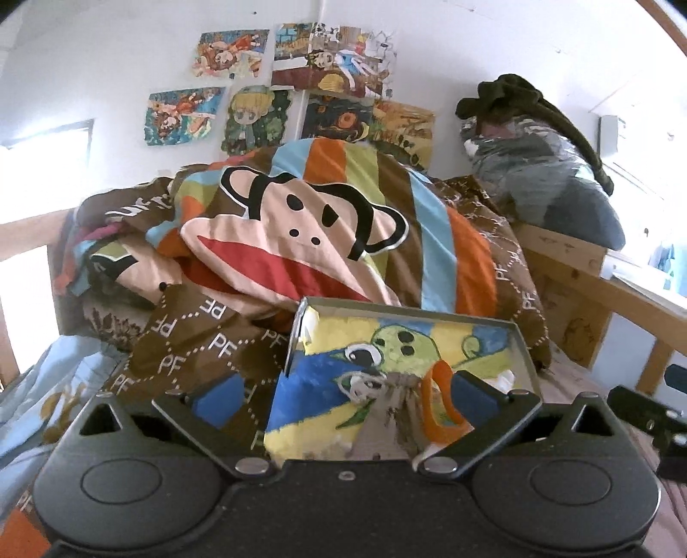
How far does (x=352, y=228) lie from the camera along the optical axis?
0.541m

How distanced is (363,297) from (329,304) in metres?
0.055

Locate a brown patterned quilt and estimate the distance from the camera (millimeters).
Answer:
(206, 339), 381 millimeters

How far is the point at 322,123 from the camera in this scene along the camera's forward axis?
3.771ft

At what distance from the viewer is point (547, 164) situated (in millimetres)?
846

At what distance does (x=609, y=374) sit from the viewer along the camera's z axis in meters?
0.507

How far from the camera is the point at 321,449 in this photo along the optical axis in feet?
1.066

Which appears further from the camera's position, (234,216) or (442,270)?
(442,270)

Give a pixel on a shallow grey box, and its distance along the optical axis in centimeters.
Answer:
(401, 346), 46.9 centimeters

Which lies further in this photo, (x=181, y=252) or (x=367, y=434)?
(x=181, y=252)

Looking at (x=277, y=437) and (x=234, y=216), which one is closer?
(x=277, y=437)

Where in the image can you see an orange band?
(434, 404)

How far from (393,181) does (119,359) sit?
0.630 meters

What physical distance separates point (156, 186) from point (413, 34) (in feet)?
3.978

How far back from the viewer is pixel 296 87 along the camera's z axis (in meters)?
1.092

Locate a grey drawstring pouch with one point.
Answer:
(389,412)

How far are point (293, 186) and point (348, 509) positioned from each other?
57.4 centimetres

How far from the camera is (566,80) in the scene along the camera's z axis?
107.5cm

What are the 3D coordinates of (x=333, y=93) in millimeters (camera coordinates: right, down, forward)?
(-53, -810, 1109)

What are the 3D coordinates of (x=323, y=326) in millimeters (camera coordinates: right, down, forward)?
(-34, 46, 477)

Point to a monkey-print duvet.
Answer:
[301, 241]

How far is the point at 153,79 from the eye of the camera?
102.5 cm
